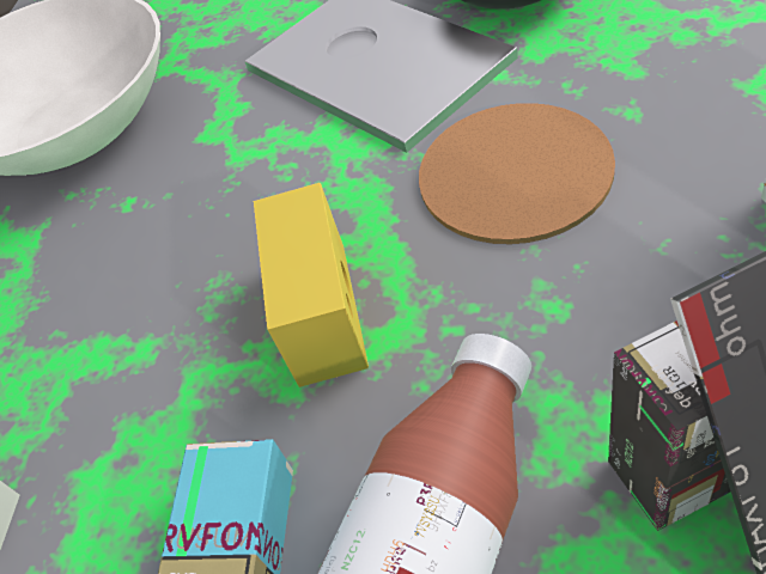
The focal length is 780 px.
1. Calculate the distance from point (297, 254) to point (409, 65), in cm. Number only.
19.3
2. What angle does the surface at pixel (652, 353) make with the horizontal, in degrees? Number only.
0
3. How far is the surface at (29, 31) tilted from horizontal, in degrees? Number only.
59
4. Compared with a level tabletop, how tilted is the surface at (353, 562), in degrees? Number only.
21
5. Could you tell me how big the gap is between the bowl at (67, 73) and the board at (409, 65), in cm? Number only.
5.6
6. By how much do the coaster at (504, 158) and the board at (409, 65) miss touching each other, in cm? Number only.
1.0
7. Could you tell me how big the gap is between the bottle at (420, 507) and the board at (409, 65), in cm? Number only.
16.0
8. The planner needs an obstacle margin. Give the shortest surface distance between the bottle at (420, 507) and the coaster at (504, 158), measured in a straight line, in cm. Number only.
8.3
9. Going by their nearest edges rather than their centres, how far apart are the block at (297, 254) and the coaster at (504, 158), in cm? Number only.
4.9
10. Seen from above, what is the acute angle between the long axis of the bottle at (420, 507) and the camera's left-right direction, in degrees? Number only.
65
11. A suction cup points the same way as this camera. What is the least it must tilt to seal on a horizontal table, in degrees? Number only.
40
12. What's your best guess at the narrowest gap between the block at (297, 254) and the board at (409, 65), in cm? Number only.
7.5
